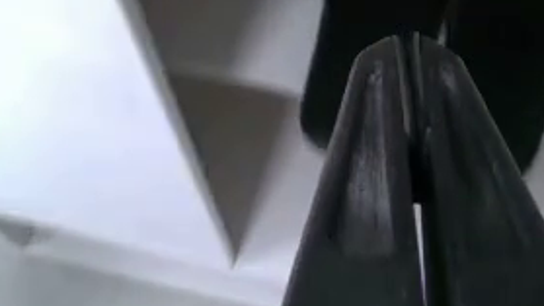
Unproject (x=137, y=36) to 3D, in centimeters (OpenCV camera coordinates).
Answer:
(-6.0, -5.3, 29.5)

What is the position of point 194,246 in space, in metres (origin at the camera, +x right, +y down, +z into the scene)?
(-0.064, 0.077, 0.562)

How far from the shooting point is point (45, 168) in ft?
1.518

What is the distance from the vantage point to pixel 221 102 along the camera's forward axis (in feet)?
2.213

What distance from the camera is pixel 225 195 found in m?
0.643

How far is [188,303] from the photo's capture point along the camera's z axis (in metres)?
0.824

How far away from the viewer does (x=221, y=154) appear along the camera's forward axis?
652 mm

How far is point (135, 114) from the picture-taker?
355 millimetres

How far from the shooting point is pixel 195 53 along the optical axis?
46.0cm

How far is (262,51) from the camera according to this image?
45.5 centimetres

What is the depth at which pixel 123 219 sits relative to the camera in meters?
0.527
